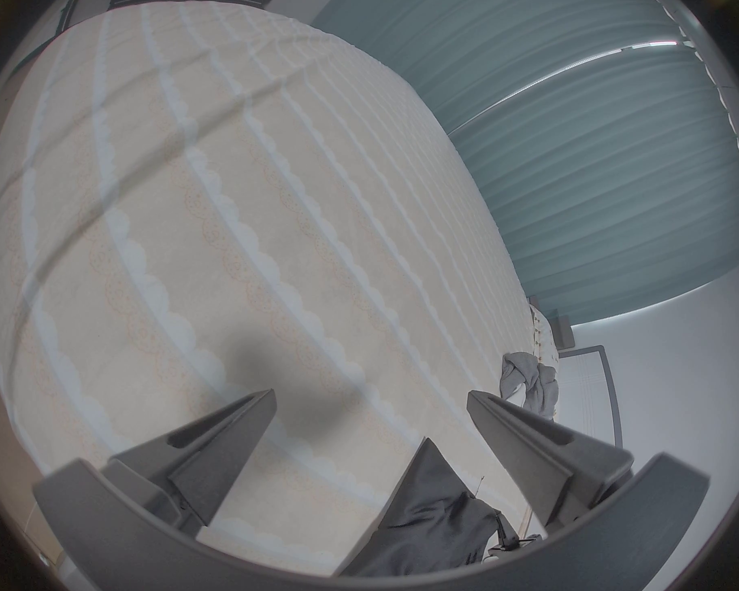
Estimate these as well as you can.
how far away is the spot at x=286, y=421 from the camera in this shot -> 130 mm
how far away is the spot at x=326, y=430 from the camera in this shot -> 147 mm
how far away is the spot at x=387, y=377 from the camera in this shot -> 204 mm
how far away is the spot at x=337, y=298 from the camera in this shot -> 189 mm
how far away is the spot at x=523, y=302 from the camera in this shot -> 991 mm
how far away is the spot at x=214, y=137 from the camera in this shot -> 133 mm
